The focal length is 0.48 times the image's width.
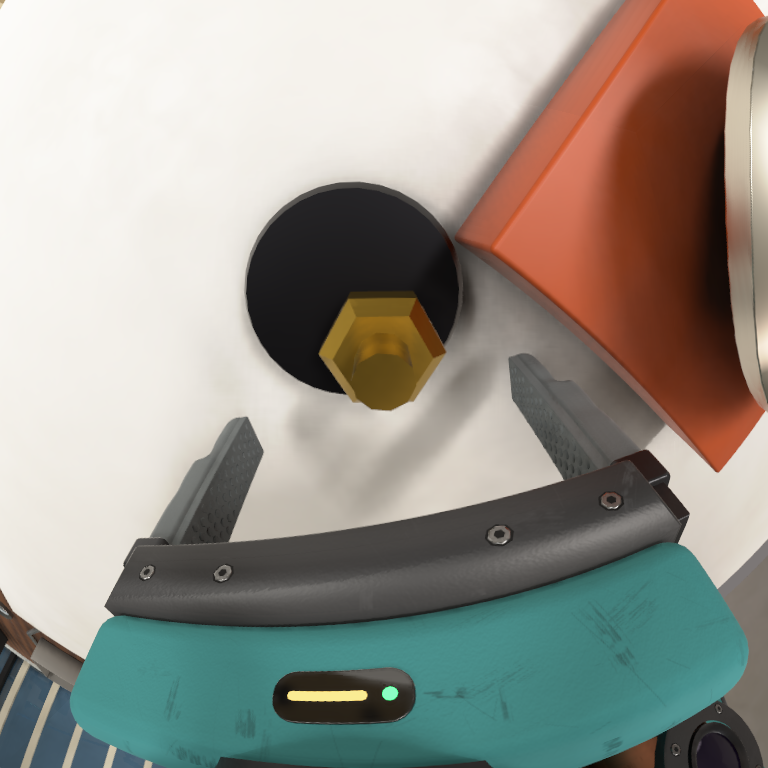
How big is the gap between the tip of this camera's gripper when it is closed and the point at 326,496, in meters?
0.08

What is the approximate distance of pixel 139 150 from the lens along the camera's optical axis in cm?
12.1

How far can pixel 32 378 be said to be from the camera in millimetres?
168

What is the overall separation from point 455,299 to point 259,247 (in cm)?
7.8

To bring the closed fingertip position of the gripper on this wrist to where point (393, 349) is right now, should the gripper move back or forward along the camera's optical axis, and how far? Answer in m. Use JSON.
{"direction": "back", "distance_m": 0.039}

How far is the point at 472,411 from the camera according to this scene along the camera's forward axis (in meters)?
0.18

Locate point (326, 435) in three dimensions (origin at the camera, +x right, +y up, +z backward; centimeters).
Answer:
(-2.9, -2.6, -18.6)

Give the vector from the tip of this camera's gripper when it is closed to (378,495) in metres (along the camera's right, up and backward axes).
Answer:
(-0.001, -0.053, -0.051)

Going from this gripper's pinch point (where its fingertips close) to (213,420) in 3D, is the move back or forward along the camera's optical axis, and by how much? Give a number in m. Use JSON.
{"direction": "forward", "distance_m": 0.029}

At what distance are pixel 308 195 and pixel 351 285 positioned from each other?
0.04 metres

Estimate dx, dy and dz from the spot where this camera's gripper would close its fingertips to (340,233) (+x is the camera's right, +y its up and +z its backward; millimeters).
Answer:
(-14, 65, 23)

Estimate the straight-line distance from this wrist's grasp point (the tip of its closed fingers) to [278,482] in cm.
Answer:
8.7

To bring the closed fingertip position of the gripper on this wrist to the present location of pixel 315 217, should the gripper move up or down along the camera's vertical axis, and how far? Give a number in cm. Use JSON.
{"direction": "up", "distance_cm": 7.1}

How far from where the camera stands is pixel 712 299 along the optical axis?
10.0 centimetres

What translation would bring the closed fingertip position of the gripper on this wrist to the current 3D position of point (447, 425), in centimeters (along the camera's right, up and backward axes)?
(3.4, -1.1, -3.2)

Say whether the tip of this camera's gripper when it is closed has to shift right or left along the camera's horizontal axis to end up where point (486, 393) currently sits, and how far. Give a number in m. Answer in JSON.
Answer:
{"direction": "right", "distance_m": 0.052}

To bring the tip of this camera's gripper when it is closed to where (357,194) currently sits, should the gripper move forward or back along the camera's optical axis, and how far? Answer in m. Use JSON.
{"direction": "back", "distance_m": 0.029}

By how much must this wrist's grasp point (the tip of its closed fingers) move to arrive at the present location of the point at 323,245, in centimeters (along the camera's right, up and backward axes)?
(-2.0, 6.1, 2.1)

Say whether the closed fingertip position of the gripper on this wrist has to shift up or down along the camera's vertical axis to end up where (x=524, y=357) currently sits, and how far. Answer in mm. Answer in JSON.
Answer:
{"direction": "up", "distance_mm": 20}

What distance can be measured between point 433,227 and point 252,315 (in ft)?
0.26
